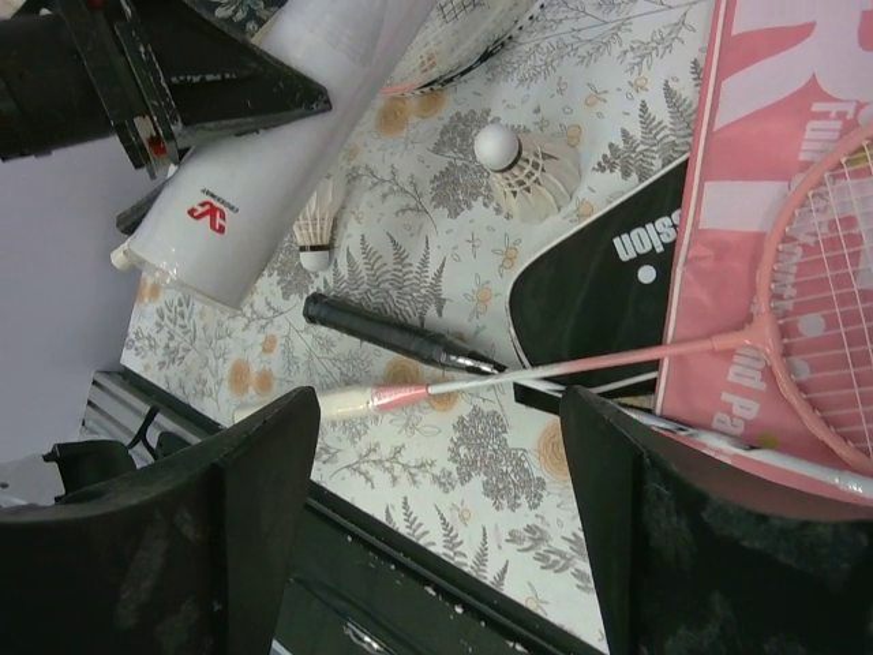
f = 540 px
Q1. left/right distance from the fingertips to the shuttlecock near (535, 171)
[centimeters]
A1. 6.3 centimeters right

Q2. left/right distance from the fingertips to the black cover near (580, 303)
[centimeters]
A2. 9.1 centimeters right

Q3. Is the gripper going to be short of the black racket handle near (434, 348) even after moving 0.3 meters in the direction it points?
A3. no

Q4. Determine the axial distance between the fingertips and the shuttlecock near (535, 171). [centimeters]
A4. 22.2 centimeters

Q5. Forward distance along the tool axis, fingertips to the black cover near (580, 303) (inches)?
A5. 6.0 inches

